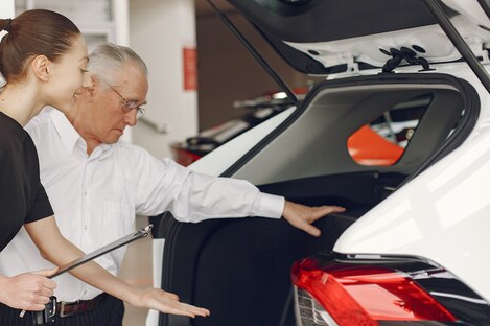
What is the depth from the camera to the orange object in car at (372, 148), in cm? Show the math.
Edge pixels: (350, 135), (393, 164)
Real size parallel to the image plane ≈ 33.4 cm
Apparent size = √((393 - 350)² + (164 - 135)²) = 52 px
Focal length ≈ 920 px
Distance = focal length × real size / apparent size = 920 × 33.4 / 52 = 590.9 cm
